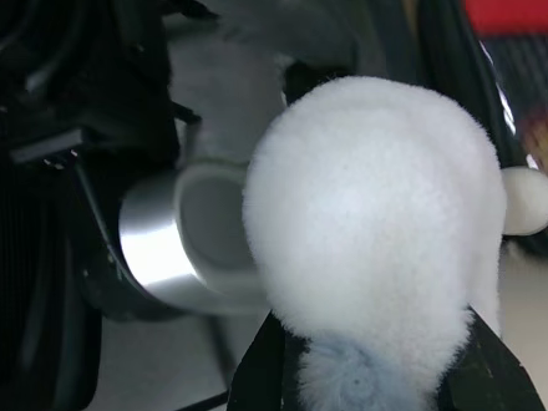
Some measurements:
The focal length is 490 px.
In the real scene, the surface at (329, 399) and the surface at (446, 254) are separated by 24 mm, point to point.
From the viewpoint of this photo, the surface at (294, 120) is 76 mm away.
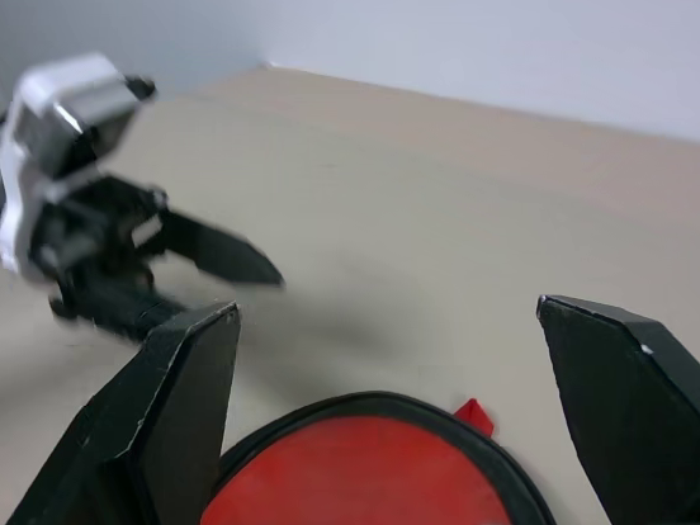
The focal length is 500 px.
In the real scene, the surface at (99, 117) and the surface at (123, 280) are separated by 75 mm, point to point.
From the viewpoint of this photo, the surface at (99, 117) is 185 mm away.
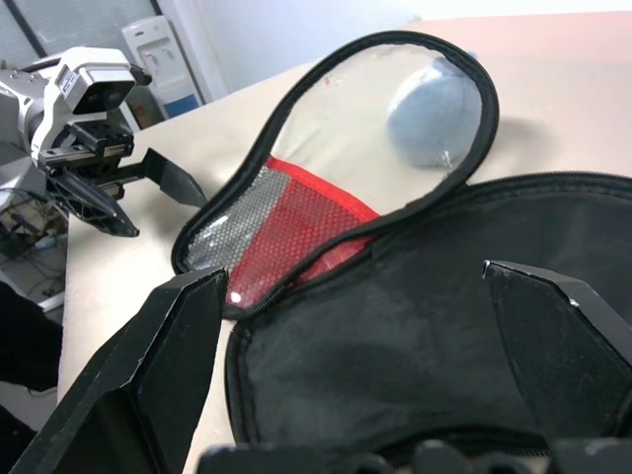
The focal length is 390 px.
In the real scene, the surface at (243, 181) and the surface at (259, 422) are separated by 185 mm, point to point.
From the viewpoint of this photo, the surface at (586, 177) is 210 mm away.
